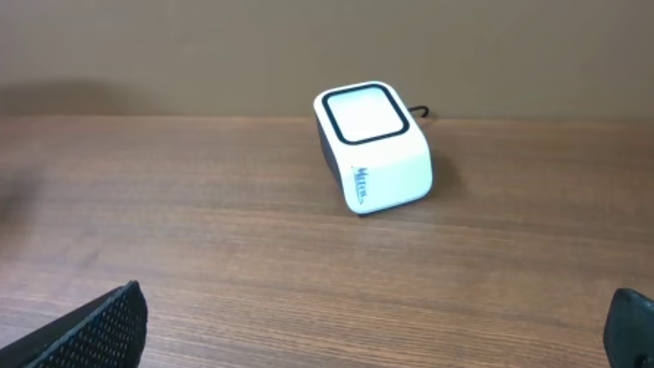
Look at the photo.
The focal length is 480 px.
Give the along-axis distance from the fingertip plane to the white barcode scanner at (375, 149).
Something like 0.325 m.
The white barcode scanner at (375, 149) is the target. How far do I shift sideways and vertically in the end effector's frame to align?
Move the gripper 0.003 m left and 0.124 m down.
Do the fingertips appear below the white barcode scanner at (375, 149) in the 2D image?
Yes.
